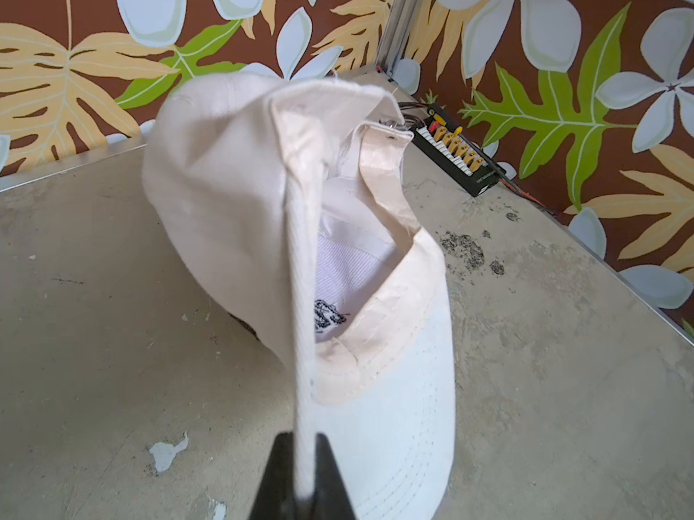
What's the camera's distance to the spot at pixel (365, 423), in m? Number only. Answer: 0.176
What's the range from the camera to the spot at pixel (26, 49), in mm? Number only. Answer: 337
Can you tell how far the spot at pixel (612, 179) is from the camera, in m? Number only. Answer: 0.559
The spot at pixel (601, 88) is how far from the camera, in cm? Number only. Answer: 52.0
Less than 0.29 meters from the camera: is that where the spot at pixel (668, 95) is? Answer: no
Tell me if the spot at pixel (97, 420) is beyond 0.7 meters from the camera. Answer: no
